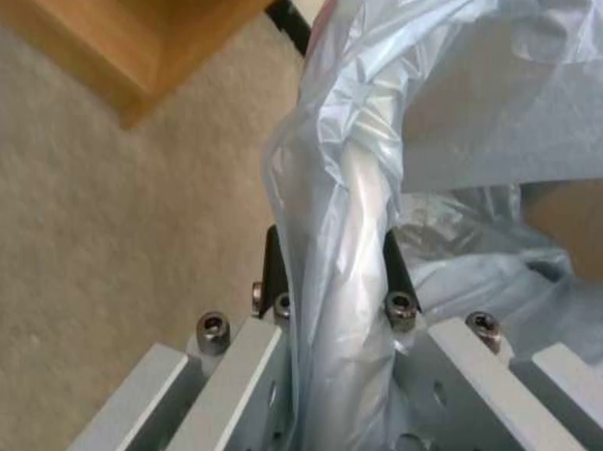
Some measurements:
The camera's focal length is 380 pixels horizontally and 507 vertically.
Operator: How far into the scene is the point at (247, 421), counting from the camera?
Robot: 7.7 cm
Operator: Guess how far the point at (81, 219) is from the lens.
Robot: 38.8 cm
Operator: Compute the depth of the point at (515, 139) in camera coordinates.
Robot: 17.4 cm
